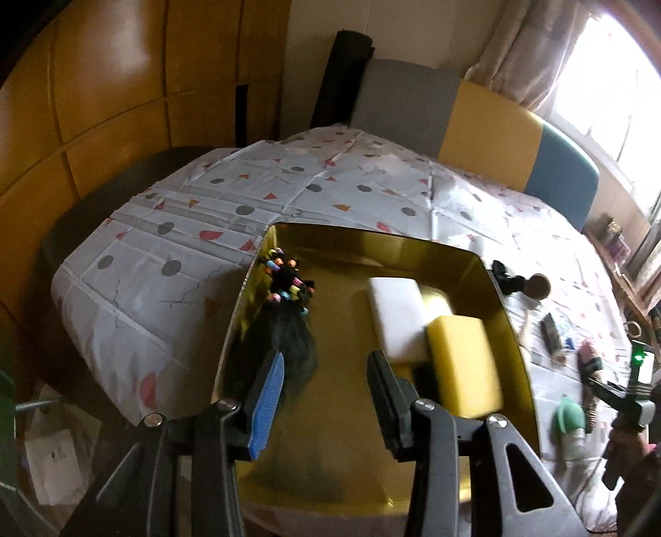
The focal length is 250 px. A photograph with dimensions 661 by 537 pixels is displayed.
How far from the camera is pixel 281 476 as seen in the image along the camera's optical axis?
16.0cm

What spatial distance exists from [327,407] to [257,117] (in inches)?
51.30

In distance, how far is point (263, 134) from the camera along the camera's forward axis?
113.9cm

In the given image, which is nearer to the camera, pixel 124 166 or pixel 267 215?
pixel 267 215

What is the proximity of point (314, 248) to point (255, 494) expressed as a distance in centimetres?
27.2

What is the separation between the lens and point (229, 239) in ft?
1.083

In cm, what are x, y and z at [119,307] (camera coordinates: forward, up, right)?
(23.5, -2.4, -25.1)

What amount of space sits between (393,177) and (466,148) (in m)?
0.515

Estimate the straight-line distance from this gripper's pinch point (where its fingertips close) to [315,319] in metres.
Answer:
0.133

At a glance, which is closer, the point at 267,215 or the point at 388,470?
the point at 388,470

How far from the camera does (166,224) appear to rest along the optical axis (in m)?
0.341

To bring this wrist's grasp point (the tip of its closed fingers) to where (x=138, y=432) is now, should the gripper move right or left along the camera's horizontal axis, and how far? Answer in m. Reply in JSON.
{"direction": "left", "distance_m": 0.060}

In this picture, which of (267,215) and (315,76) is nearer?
(267,215)

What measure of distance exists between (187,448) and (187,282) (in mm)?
253

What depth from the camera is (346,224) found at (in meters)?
0.374

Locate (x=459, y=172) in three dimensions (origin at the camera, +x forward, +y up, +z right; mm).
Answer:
(746, 411, 478)

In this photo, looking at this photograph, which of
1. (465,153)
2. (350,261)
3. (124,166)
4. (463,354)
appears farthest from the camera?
(465,153)

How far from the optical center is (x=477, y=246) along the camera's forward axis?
0.404 m

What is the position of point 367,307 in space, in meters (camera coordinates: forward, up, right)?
(0.281, -0.021, 0.048)

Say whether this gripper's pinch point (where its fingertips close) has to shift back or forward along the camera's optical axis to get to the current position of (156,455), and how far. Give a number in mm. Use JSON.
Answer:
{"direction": "back", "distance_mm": 81}

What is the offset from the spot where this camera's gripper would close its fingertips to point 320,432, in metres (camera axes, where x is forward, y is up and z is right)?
(0.059, -0.086, -0.003)

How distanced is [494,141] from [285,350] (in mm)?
1018

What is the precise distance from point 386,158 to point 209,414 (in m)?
0.658

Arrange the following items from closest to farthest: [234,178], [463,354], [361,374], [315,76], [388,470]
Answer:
[388,470], [463,354], [361,374], [234,178], [315,76]

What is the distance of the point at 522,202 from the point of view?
0.636m

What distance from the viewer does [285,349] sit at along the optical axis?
186 mm

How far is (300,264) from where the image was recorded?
31.0cm
